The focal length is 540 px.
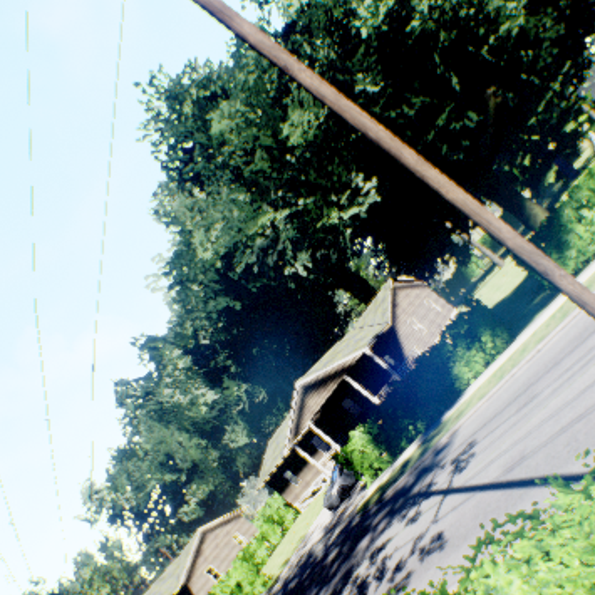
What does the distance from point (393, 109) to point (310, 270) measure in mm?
41457

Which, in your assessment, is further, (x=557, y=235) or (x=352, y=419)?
(x=352, y=419)

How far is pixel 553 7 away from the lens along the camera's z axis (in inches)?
643

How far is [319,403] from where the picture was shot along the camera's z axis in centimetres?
3596

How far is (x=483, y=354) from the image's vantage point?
19752mm

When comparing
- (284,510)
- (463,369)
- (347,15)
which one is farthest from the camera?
(284,510)

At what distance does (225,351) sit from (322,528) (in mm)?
32482

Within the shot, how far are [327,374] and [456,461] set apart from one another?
21.2 metres

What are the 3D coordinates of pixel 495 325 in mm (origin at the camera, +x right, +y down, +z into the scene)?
(7296, 1135, 19322)

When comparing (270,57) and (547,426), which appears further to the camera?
(547,426)

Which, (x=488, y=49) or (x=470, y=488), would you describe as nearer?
(x=470, y=488)

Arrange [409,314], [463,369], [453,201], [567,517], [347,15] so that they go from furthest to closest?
[409,314] → [463,369] → [347,15] → [453,201] → [567,517]

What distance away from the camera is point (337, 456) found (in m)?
24.1

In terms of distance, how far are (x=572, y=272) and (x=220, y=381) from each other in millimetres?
49971

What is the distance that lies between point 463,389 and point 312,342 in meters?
41.1

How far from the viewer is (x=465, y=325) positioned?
1922cm

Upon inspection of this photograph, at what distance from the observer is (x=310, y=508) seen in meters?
42.0

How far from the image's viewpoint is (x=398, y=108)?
1589 cm

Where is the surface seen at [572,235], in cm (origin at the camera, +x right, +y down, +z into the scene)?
(897, -192, 1736)

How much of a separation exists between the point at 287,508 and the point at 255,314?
20.0 m

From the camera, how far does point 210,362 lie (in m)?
61.0

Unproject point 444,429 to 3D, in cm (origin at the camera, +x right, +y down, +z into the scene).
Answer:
(514, 466, 1786)

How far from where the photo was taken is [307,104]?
15540 mm
